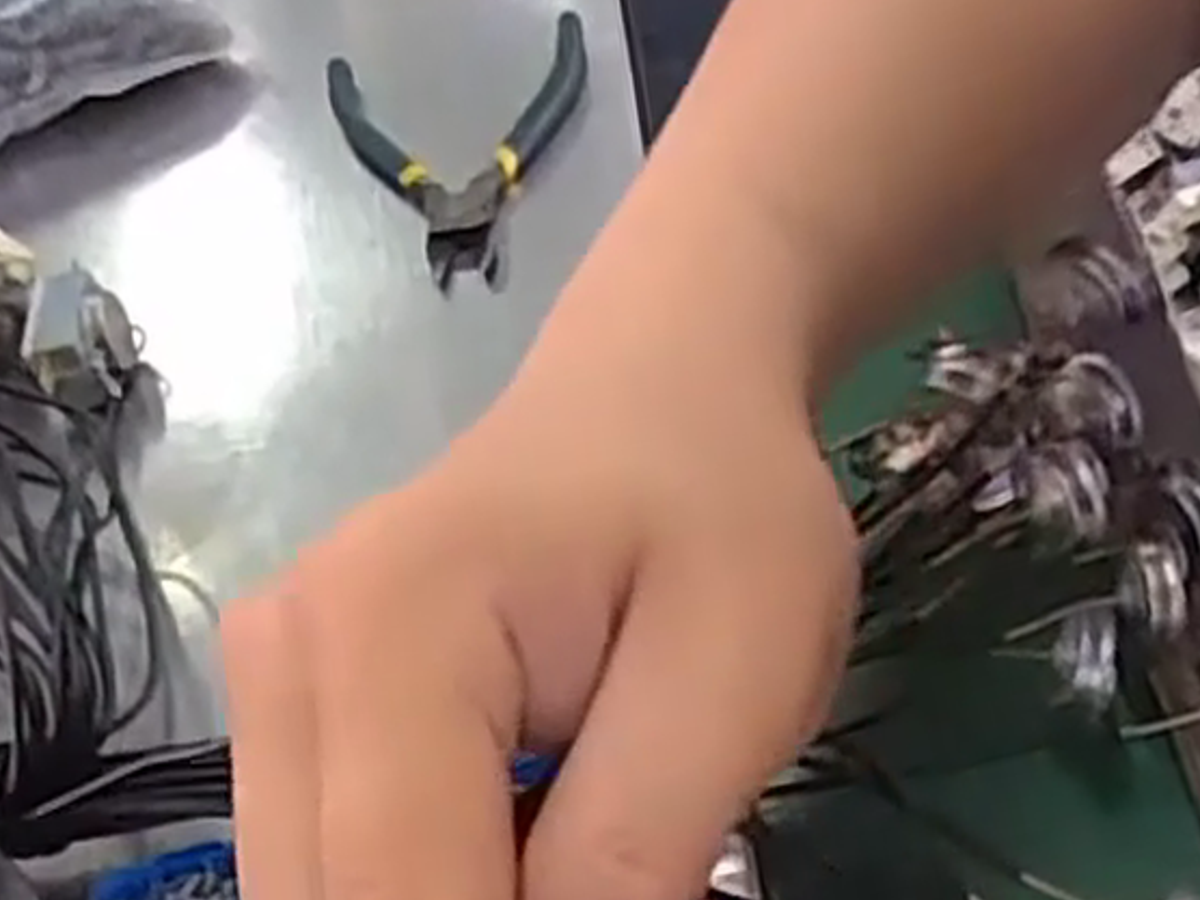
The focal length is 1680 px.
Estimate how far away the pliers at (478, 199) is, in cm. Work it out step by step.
Edges: (571, 11), (440, 289)
Actual size across the line of sight ≈ 10.1 cm
Size in the image = √((571 - 440)² + (289 - 11)²) = 307 px
Depth = focal length × actual size / size in the image = 1680 × 10.1 / 307 = 55.3 cm
